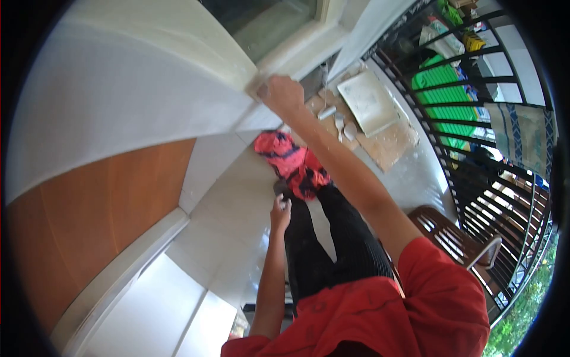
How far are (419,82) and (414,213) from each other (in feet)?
3.164

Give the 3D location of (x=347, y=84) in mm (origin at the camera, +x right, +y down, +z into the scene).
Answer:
(364, -603, 906)

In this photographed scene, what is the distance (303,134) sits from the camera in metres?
0.310

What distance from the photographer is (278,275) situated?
1.404 ft

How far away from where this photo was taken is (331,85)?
921 millimetres

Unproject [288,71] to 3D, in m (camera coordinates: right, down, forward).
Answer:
(0.006, -0.269, 0.363)

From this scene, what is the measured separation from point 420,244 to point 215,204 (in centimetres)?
127.7

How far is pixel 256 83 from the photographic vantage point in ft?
1.148

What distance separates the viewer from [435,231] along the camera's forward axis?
86.3 cm

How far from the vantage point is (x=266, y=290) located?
1.240 ft

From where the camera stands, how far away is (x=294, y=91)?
12.55 inches

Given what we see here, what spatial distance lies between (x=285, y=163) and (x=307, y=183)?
0.573ft

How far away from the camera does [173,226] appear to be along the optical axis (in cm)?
114.1

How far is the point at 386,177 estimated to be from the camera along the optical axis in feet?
3.657

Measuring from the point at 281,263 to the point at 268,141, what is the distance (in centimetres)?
76.6

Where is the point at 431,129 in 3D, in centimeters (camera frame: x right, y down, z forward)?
(101.0, -40.1, 91.1)

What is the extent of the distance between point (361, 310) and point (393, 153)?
1100 mm

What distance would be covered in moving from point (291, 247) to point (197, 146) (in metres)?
0.871
